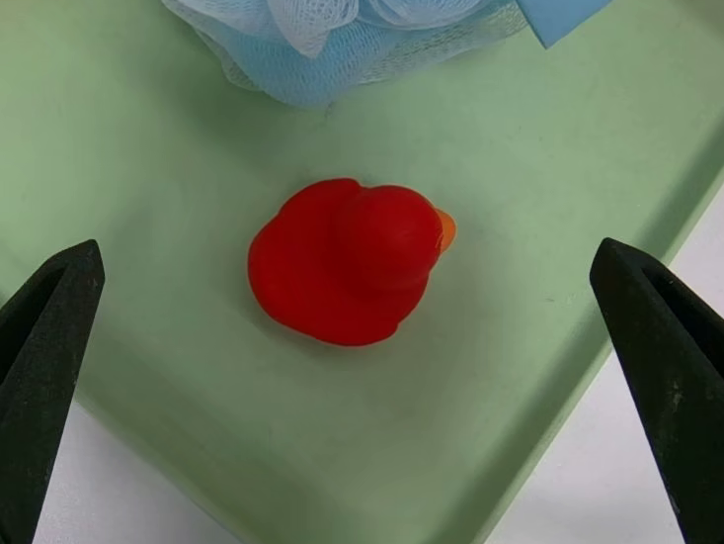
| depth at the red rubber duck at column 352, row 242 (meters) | 0.16 |
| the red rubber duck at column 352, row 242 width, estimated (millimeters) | 45 |
